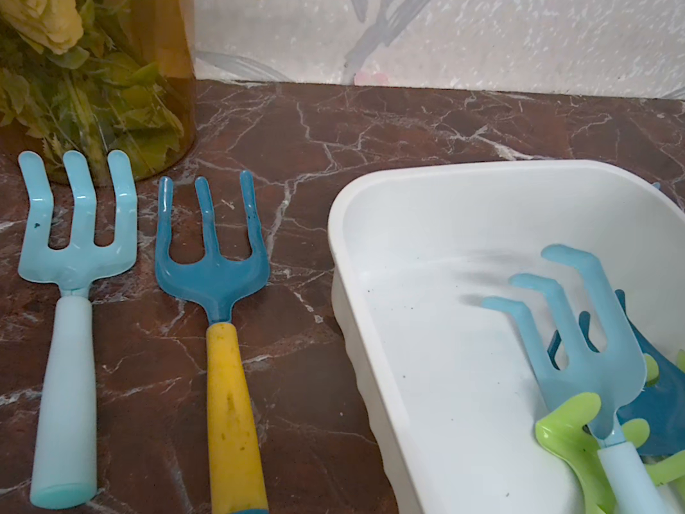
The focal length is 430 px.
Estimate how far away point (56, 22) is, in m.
0.229
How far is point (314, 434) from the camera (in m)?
0.237
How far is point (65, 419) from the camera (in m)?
0.199
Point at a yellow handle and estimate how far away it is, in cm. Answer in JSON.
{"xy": [239, 497], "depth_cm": 19.2}
